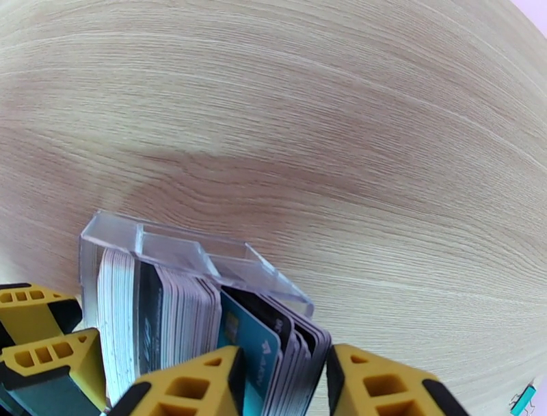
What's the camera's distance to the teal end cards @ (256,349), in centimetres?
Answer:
8.6
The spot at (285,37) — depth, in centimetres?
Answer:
14.1
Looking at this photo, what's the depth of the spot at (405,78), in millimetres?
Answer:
152
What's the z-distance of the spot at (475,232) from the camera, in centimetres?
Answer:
17.1
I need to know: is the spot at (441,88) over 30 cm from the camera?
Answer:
No
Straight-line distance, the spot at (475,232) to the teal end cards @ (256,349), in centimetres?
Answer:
17.3
